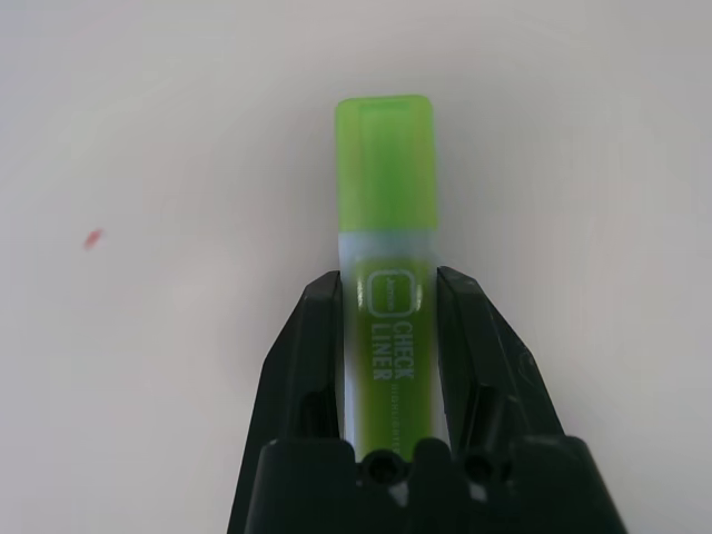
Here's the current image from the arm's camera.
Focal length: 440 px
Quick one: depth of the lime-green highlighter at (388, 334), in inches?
Approx. 4.2 inches.
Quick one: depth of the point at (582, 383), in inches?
Approx. 5.1 inches.
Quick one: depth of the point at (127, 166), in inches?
Approx. 6.2 inches.
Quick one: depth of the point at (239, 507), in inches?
Approx. 2.4 inches.
